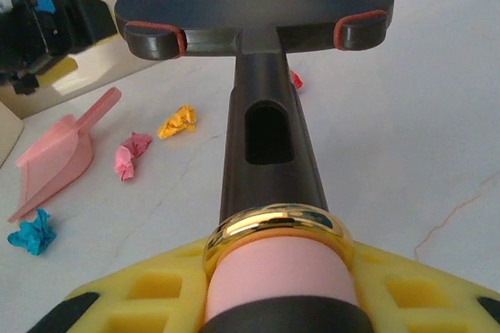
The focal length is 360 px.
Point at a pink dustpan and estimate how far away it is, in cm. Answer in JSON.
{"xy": [61, 153], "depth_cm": 52.4}
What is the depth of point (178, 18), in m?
0.167
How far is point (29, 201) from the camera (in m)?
0.453
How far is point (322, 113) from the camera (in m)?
0.381
